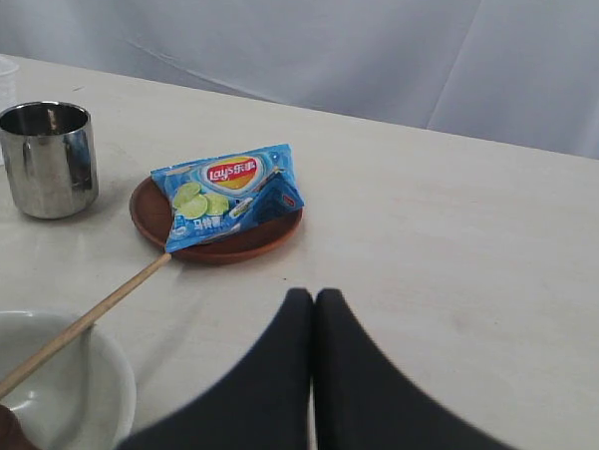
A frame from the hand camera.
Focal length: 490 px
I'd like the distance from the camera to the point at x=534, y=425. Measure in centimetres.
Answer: 31.5
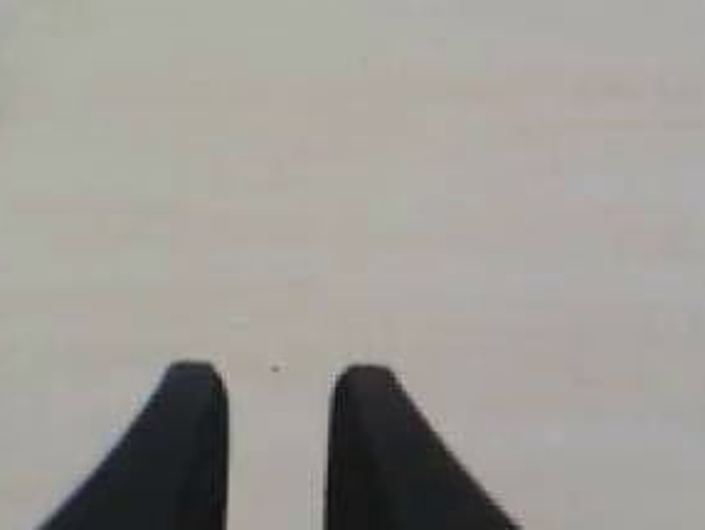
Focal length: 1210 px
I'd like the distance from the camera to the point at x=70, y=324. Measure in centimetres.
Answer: 40.8
